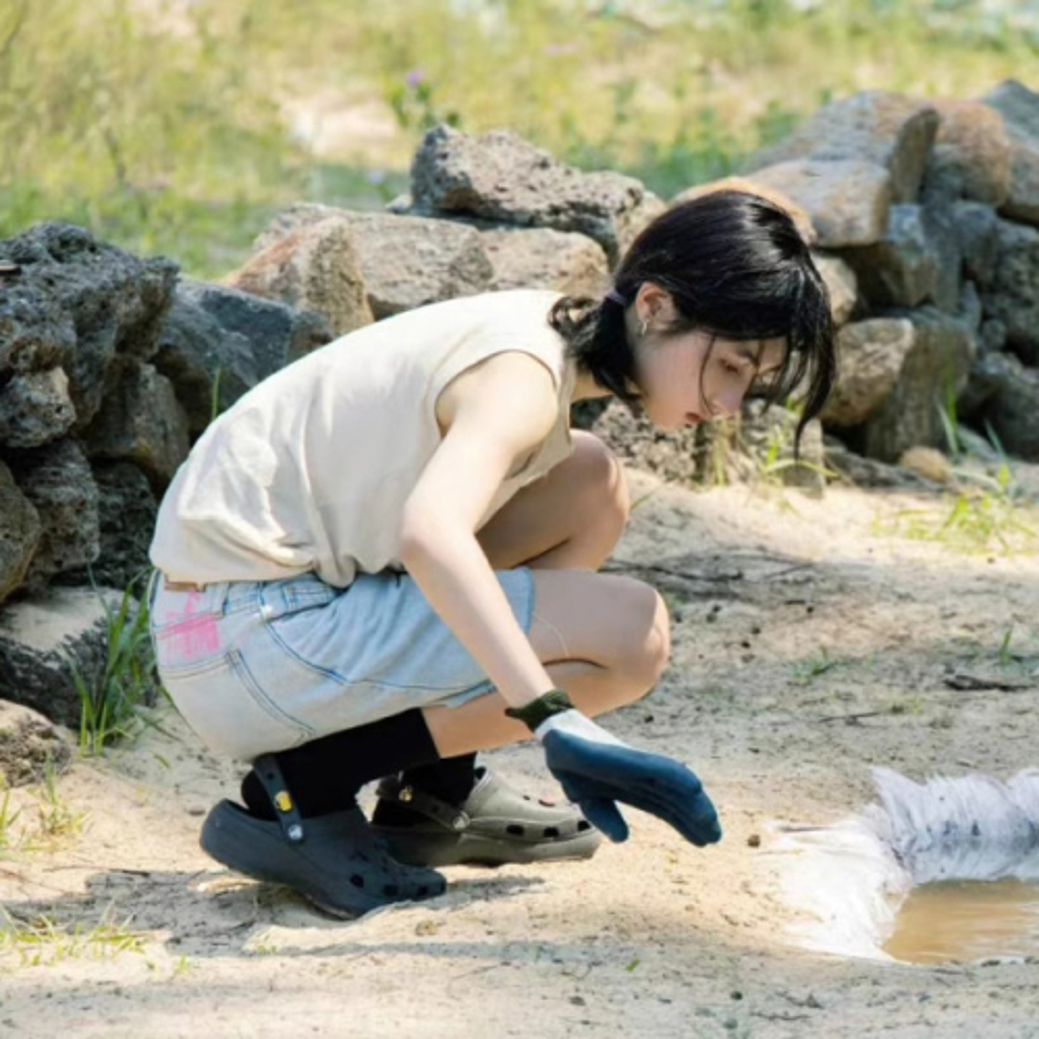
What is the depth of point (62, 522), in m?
7.238
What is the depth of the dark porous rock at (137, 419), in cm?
786.7
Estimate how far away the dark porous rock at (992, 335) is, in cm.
1274.2
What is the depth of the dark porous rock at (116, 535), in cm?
792.2
